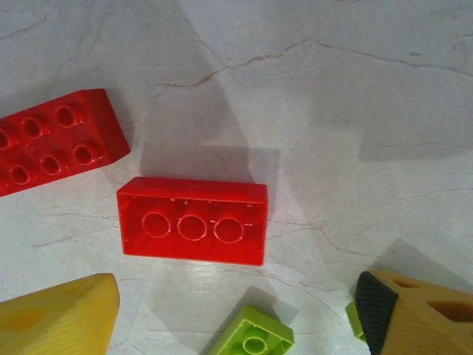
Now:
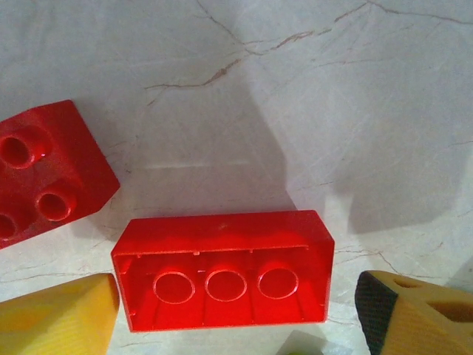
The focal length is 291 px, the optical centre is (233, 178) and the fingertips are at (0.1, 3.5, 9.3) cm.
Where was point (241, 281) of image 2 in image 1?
[202, 225]
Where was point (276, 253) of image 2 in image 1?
[228, 208]
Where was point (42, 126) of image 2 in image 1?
[83, 102]
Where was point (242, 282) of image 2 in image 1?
[203, 225]
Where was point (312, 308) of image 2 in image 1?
[253, 253]
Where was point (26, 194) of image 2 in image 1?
[68, 145]
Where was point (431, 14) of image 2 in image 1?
[355, 50]
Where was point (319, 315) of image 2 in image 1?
[258, 259]
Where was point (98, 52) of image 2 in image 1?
[125, 59]
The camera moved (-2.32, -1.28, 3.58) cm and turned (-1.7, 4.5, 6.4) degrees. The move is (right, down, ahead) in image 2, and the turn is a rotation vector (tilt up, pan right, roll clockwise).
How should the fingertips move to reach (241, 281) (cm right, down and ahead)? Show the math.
Same point in image 1: (202, 225)
Lens distortion: small
Corrected for the turn = (202, 225) rotated by (1.7, -4.5, -6.4) degrees = (184, 221)
Shift in y = 221 - 281 = -60 px
Pixels from centre = 221 - 178 = 43 px
Depth = (focal length * move down - pixels from centre * move ahead) / shift = (291 * (-1.28) - 43 * 3.58) / (-60) = (-372.48 - 153.94) / (-60) = -526.42 / (-60) = 8.8 cm
Right of the camera = (x - centre x) * depth / focal length = (241 - 233) * 8.8 / 291 = 0.2 cm
Down from the camera = (y - centre y) * depth / focal length = (281 - 178) * 8.8 / 291 = 3.1 cm
From the fingertips = (right, down, depth) - fingertips = (0.2, 3.1, 8.8) - (0.1, 3.5, 9.3) = (0.1, -0.4, -0.5) cm
Between the fingers? yes
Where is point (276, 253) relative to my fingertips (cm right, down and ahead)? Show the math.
Same point in image 1: (228, 208)
Lens distortion: small
Corrected for the turn = (228, 208) rotated by (1.7, -4.5, -6.4) degrees = (208, 201)
Shift in x = 208 - 276 = -68 px
Pixels from centre = 208 - 233 = -25 px
Depth = (focal length * move right - pixels from centre * move ahead) / shift = (291 * (-2.32) - (-25) * 3.58) / (-68) = (-675.12 - (-89.5)) / (-68) = -585.62 / (-68) = 8.6 cm
Right of the camera = (x - centre x) * depth / focal length = (276 - 233) * 8.6 / 291 = 1.3 cm
Down from the camera = (y - centre y) * depth / focal length = (253 - 178) * 8.6 / 291 = 2.2 cm
From the fingertips = (right, down, depth) - fingertips = (1.3, 2.2, 8.6) - (0.1, 3.5, 9.3) = (1.2, -1.3, -0.7) cm
Between the fingers? maybe
